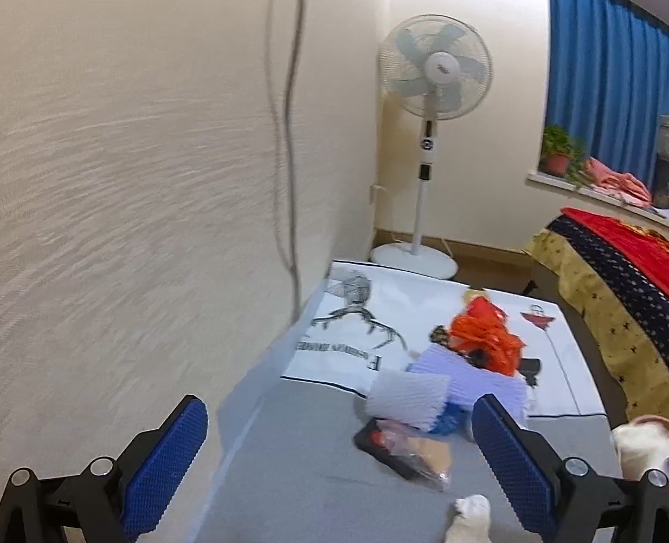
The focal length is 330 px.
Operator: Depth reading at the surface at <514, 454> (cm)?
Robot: 7.1 centimeters.
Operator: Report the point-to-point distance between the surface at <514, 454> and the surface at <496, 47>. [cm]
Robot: 171.8 centimeters.
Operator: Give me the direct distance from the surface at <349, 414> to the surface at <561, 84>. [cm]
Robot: 242.7 centimeters.
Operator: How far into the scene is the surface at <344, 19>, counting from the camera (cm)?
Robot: 49.6 centimeters.
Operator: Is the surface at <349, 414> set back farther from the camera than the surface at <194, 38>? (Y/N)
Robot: Y.
